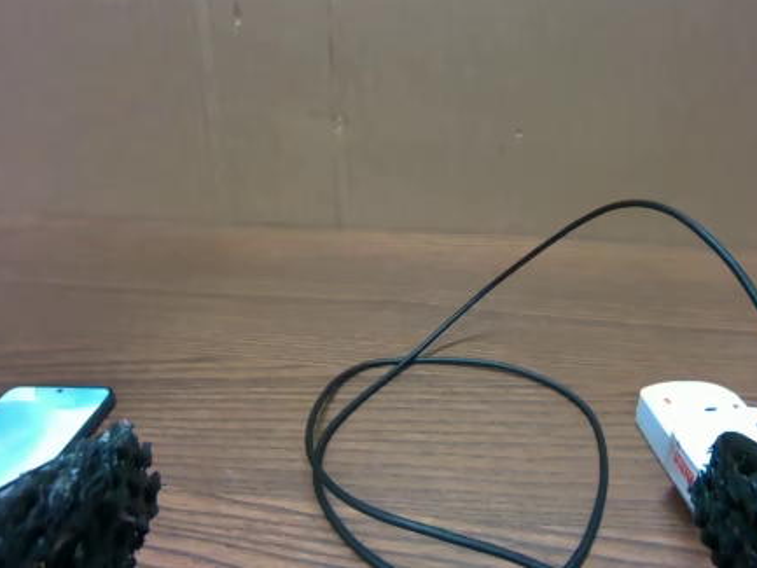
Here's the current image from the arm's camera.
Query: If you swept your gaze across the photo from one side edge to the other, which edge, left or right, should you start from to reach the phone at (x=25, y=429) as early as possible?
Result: Left
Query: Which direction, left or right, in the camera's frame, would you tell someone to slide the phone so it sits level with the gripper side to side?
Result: Right
